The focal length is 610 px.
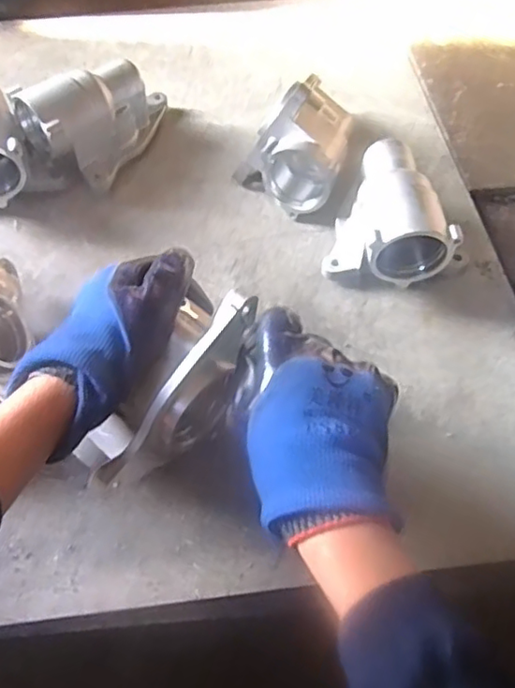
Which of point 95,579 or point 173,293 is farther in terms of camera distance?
point 95,579

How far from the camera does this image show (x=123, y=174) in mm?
684

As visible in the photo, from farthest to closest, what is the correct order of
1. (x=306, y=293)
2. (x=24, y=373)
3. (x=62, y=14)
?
(x=62, y=14)
(x=306, y=293)
(x=24, y=373)

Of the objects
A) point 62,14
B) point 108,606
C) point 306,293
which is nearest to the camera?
point 108,606

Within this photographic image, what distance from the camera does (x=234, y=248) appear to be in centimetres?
63.5

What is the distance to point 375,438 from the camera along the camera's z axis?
14.34 inches

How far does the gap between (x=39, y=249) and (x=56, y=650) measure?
52.4cm

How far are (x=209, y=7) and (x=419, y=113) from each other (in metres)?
0.373

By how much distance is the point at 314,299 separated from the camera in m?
0.600

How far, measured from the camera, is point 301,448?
34.7 cm

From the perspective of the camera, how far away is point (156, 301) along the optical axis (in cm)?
40.1

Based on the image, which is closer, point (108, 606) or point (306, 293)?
point (108, 606)

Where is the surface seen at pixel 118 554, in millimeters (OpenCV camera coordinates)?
(-107, 161, 481)

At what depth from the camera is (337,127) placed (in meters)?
0.655

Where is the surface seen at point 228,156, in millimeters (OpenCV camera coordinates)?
(-35, -221, 701)

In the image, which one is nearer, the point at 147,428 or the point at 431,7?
the point at 147,428

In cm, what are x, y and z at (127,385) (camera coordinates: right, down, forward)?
(-8.4, 2.6, 39.4)

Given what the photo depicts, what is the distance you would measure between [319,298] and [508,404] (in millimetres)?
195

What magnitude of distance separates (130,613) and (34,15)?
819 mm

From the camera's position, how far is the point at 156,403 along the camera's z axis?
396mm

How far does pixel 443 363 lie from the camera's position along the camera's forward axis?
1.864ft

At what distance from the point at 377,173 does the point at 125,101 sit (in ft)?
0.957

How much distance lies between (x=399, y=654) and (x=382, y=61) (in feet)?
2.364
